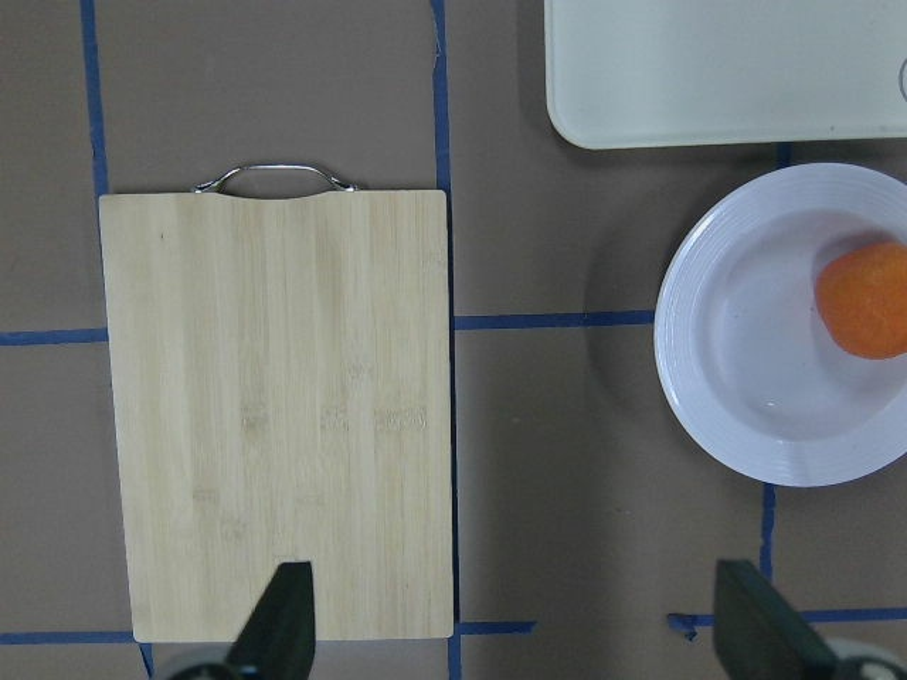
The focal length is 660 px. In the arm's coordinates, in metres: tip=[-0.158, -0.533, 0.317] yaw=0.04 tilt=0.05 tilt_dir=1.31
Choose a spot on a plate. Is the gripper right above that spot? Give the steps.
Plate: at (795, 411)
Where the gripper would land: (471, 391)
Gap right in the image: about 0.234 m
Gap up in the image: about -0.018 m
Image right, in the arm's axes = (cos(yaw), sin(yaw)) = (cos(0.04), sin(0.04)) = (0.999, 0.040)
Image up, in the arm's axes = (-sin(yaw), cos(yaw)) = (-0.040, 0.999)
Move = gap right * image right + gap up * image up = 0.234 * (0.999, 0.040) + (-0.018) * (-0.040, 0.999) = (0.234, -0.009) m
New position = tip + move = (-0.158, -0.533) + (0.234, -0.009) = (0.076, -0.542) m
Distance to move = sqrt(0.234^2 + (-0.009)^2) = 0.234 m
Lined up (within 0.02 m)? 0.234 >= 0.02, so no
